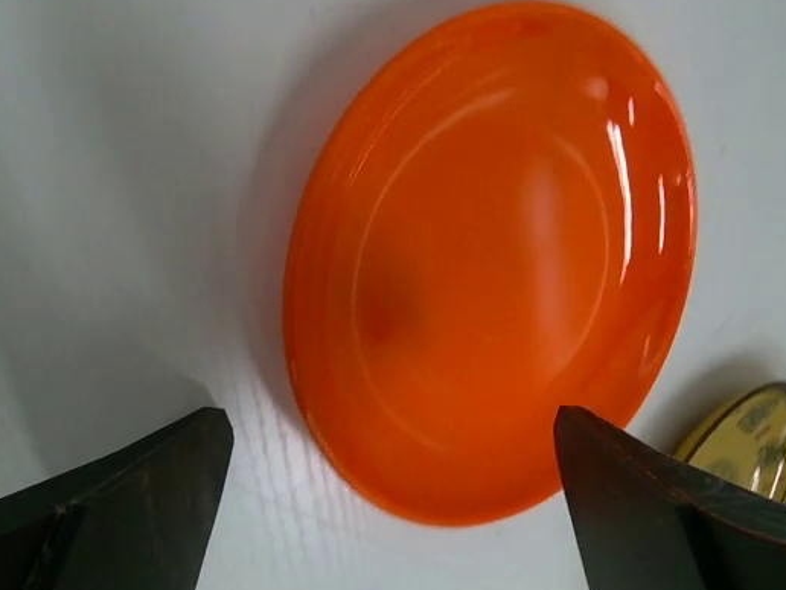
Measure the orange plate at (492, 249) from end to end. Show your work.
Physical size: about 14.5 cm
Endpoints: (406, 515), (575, 7)
Size in pixels = sqrt((575 - 406)^2 + (515 - 7)^2) = 535 px
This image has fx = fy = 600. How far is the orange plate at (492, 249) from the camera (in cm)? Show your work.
Distance from the camera = focal length * physical size / size in pixels = 600 * 14.5 / 535 = 16.3 cm
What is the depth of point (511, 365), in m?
0.19
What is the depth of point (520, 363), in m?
0.20
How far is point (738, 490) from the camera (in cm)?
9.2
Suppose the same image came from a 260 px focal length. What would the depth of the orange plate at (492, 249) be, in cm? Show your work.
Distance from the camera = focal length * physical size / size in pixels = 260 * 14.5 / 535 = 7.0 cm
